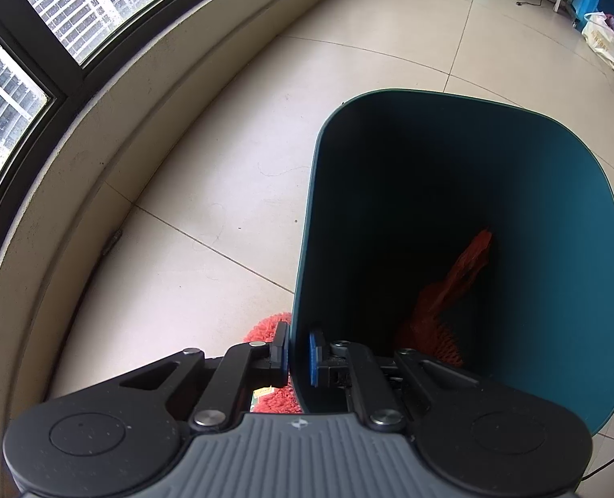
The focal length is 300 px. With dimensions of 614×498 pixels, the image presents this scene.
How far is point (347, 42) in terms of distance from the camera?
0.624 meters

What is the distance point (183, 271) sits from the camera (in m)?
0.472

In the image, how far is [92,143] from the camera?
16.06 inches

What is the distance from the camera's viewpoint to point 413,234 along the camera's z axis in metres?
0.341

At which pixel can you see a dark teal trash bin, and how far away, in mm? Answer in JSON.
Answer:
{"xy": [543, 230], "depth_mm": 210}

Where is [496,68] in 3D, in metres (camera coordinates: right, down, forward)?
(0.484, -0.462, 0.544)

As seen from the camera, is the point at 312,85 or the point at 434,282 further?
the point at 312,85

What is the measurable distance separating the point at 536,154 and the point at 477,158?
5.3 cm

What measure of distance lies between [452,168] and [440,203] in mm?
57

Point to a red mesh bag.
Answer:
(454,286)

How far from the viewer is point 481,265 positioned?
315 millimetres

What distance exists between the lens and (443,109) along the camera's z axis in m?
0.176

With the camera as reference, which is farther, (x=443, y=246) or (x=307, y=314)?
(x=443, y=246)

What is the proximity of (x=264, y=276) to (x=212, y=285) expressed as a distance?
0.087 m

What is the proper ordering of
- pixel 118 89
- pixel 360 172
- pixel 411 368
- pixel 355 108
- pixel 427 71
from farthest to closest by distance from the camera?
pixel 427 71
pixel 118 89
pixel 360 172
pixel 355 108
pixel 411 368

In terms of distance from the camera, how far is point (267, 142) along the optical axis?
53.6cm

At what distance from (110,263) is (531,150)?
664 mm

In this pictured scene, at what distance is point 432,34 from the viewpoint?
0.611 m

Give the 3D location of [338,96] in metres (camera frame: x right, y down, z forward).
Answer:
(0.066, -0.312, 0.554)

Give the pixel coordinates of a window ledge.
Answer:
(101, 150)
